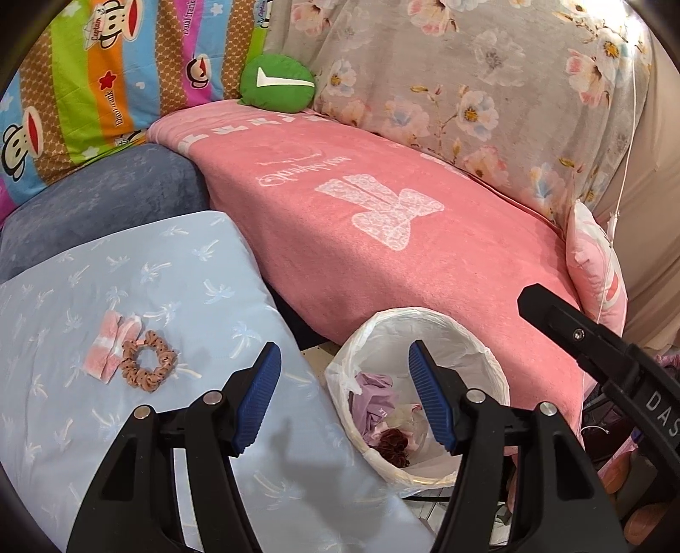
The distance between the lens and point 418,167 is 28.4 inches.
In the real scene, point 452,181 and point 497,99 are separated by 13.8 inches, point to point.
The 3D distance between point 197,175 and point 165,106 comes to 17.4 inches.
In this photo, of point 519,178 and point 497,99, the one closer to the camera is point 497,99.
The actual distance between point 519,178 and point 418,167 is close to 15.0 inches.
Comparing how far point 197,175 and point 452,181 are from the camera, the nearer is point 197,175.
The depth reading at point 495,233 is 22.2 inches.
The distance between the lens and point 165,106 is 25.7 inches.
